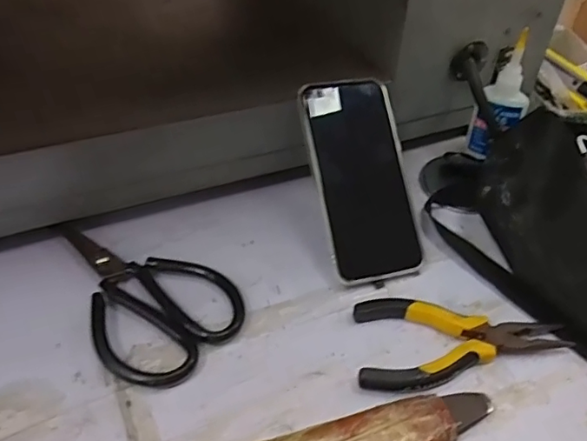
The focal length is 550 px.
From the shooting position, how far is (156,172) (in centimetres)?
47.7

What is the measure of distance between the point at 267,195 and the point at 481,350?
243mm

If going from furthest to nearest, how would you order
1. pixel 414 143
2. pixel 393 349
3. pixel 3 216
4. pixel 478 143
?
pixel 414 143
pixel 478 143
pixel 3 216
pixel 393 349

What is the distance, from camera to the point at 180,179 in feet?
1.602

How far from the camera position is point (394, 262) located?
429mm

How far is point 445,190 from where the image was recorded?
513 millimetres

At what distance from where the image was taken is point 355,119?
0.445 m

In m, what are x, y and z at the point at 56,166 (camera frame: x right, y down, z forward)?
(-0.177, -0.040, 0.438)

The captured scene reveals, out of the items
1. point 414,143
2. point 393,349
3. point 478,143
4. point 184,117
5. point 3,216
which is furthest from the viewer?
point 414,143

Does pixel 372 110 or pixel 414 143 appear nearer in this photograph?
pixel 372 110

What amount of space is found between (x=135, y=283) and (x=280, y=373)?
0.419 ft

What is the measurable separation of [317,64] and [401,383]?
300 millimetres

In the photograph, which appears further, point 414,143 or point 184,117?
point 414,143

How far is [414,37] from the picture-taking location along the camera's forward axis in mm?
456

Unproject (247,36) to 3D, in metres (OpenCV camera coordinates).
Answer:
(-0.043, -0.175, 0.536)

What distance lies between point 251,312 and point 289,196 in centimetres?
14.0

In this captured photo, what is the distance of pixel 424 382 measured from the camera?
14.13 inches

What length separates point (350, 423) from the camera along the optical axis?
1.094 ft

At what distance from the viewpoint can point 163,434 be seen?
1.142 feet

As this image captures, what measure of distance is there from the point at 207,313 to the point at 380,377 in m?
0.134

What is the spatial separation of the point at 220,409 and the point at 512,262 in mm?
239

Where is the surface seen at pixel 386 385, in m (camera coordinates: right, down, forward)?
(0.062, 0.109, 0.358)

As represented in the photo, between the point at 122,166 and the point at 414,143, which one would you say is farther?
the point at 414,143
